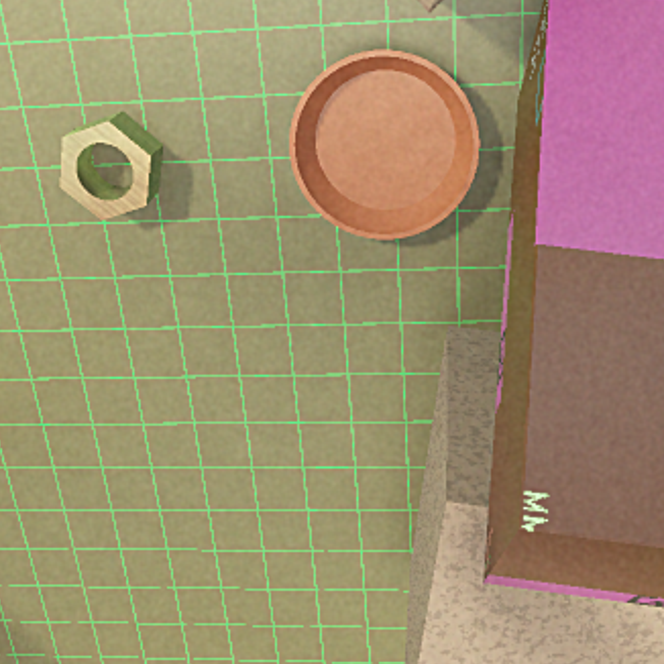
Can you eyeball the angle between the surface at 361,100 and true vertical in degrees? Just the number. 90
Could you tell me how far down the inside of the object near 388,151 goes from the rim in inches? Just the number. 0.3
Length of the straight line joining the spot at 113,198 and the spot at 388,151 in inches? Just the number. 3.2
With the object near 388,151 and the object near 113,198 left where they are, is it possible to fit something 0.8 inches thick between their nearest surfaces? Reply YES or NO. YES
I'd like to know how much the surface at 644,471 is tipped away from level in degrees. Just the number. 53
